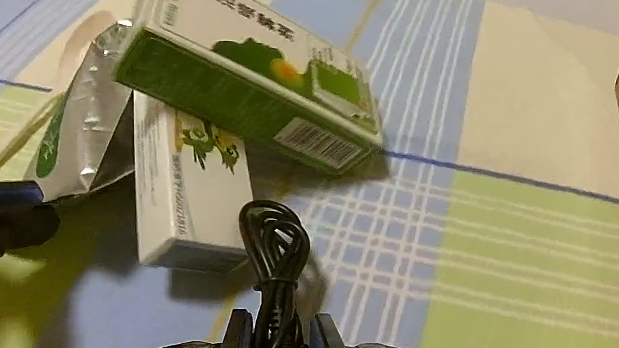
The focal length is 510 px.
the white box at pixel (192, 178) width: 0.044 m
